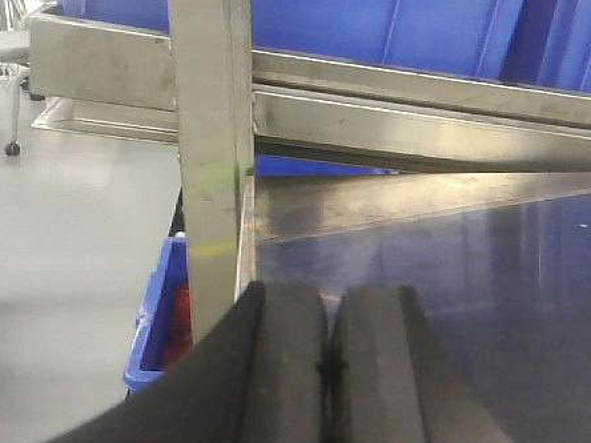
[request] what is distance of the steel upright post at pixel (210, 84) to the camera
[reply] about 55.6 cm
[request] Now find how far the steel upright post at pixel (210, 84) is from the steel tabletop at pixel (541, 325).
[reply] about 32.9 cm
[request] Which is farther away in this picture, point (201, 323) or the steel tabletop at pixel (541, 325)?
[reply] point (201, 323)
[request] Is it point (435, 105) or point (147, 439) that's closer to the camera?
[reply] point (147, 439)
